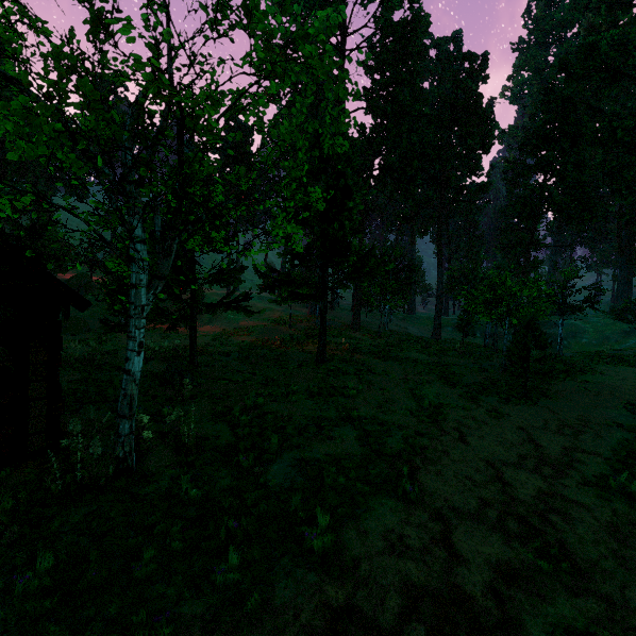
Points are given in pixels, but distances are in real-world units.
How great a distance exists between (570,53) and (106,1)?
235ft

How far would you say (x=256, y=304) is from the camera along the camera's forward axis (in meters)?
45.7

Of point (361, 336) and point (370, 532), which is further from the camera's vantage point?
point (361, 336)

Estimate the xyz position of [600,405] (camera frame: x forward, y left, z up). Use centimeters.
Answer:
(1331, -1126, -350)

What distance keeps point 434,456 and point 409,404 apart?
3.78 meters

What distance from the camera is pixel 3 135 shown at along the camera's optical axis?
45.6 metres

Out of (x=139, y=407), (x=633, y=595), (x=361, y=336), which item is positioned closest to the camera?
(x=633, y=595)

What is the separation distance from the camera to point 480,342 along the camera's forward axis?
121 ft

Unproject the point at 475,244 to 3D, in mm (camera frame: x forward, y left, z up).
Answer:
(59610, -28168, 13133)

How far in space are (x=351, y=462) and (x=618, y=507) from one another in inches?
225

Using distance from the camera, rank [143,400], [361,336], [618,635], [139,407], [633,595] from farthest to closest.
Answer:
[361,336] → [143,400] → [139,407] → [633,595] → [618,635]

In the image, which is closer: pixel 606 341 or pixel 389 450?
pixel 389 450

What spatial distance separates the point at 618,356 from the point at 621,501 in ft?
64.2

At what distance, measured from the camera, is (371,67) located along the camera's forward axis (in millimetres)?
31576

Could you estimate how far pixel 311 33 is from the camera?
4.62 m

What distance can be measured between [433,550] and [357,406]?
6.60 m

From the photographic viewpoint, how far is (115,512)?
599 centimetres

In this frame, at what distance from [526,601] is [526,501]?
2.51m

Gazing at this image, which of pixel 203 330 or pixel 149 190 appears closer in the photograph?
pixel 149 190

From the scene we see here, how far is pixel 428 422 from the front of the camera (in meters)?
11.2

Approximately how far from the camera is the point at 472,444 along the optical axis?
981cm

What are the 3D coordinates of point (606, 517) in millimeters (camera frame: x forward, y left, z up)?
(6863, -5908, -4076)

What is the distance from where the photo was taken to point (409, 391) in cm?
1380
